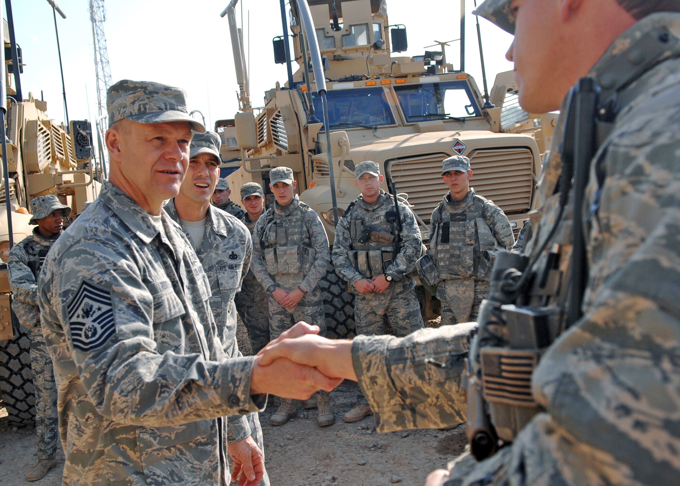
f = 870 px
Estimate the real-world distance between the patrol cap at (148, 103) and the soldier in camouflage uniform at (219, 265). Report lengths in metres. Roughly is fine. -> 0.9
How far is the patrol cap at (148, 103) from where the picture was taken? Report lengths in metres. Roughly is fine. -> 1.7
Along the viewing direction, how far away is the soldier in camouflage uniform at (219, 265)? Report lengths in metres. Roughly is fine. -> 2.5
